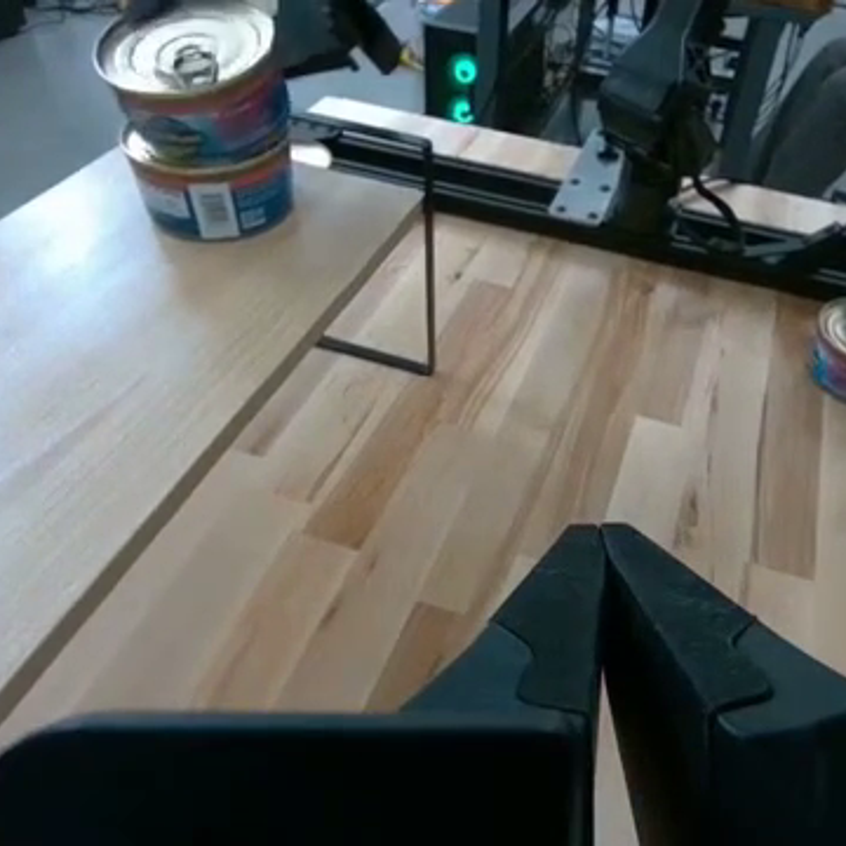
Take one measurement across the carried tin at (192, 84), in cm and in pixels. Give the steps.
Real size: about 7.5 cm
Edge pixels: (117, 100), (278, 68)
Apparent size = sqrt((278 - 117)^2 + (100 - 68)^2) = 164 px
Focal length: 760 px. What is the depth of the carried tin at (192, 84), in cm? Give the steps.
Depth = focal length * real size / apparent size = 760 * 7.5 / 164 = 34.8 cm
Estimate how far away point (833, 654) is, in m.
0.43
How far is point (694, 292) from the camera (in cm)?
66.8
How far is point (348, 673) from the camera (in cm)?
40.1
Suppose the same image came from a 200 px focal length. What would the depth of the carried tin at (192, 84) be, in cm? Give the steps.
Depth = focal length * real size / apparent size = 200 * 7.5 / 164 = 9.1 cm
